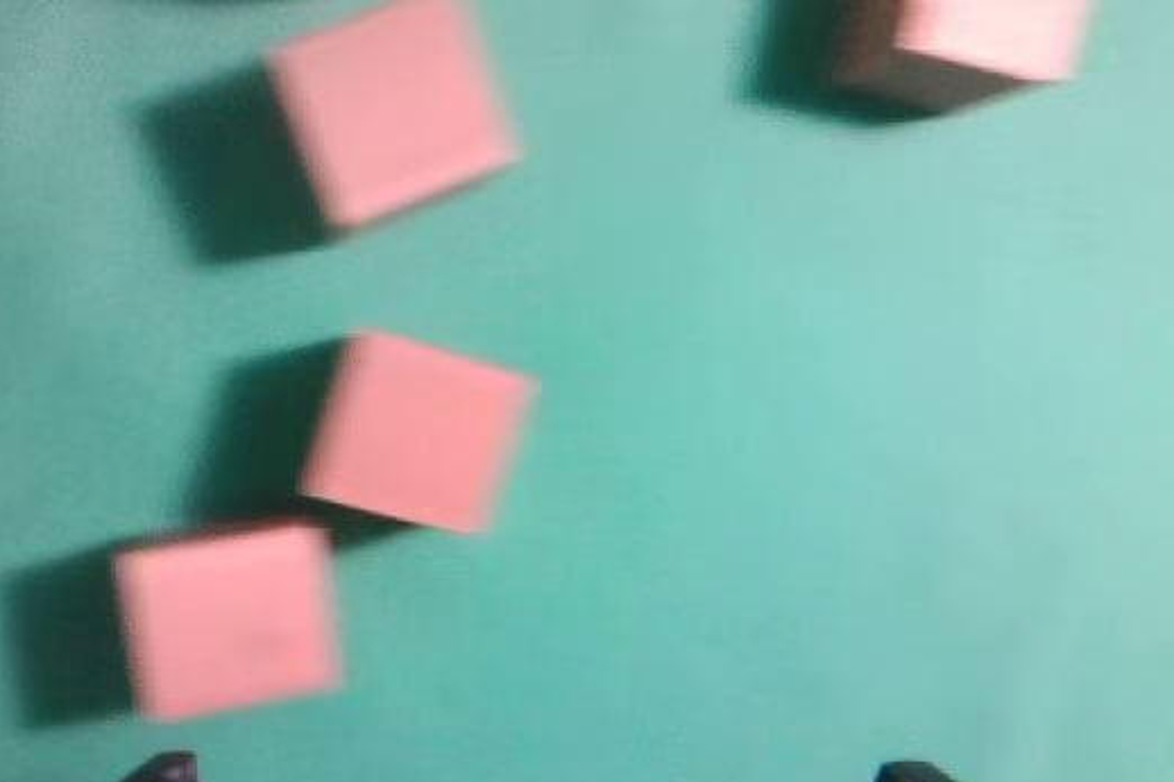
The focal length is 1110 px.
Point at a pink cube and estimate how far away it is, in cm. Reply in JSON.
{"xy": [397, 123], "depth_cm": 17.8}
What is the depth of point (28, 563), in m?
0.204
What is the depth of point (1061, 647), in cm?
25.8
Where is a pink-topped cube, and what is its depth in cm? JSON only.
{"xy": [418, 436], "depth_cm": 18.7}
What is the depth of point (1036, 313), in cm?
24.3
